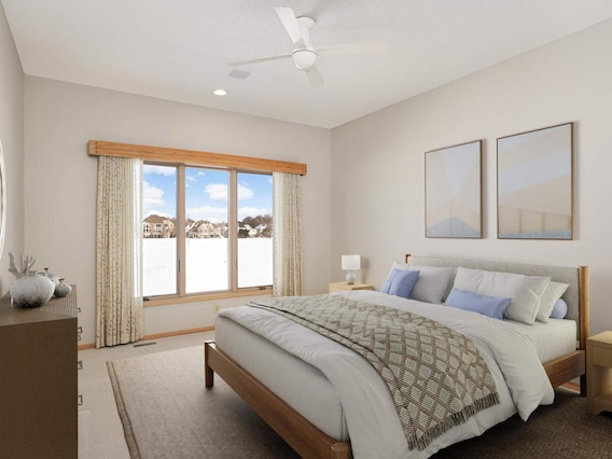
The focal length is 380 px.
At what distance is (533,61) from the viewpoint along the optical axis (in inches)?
139

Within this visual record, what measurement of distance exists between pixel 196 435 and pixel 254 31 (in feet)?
10.2

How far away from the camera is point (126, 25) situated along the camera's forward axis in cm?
312

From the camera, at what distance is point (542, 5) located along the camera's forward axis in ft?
9.35

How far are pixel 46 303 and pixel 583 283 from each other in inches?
154

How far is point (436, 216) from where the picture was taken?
445 cm

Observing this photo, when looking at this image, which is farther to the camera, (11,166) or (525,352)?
(11,166)

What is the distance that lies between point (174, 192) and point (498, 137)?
3.93 metres

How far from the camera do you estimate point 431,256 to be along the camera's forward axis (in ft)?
14.7

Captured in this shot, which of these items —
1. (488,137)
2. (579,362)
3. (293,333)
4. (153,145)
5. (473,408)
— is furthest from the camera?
(153,145)

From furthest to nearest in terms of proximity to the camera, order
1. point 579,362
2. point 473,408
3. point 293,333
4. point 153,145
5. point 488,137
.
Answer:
point 153,145 > point 488,137 > point 579,362 > point 293,333 > point 473,408

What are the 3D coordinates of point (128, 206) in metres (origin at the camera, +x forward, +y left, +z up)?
(4.63, 2.14, 0.28)

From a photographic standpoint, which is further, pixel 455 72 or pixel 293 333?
pixel 455 72

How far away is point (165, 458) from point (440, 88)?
4368 mm

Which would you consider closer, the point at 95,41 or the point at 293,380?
the point at 293,380

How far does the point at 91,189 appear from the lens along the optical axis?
4484mm

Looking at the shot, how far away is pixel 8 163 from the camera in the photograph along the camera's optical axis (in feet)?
10.4

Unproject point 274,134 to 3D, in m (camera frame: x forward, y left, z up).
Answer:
(5.75, 0.48, 1.43)

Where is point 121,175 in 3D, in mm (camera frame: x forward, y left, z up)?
(4588, 2210, 651)

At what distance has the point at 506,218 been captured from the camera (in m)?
3.76

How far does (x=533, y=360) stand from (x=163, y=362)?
10.9 ft

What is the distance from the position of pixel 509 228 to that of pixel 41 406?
388 cm

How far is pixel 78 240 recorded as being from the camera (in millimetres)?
4406
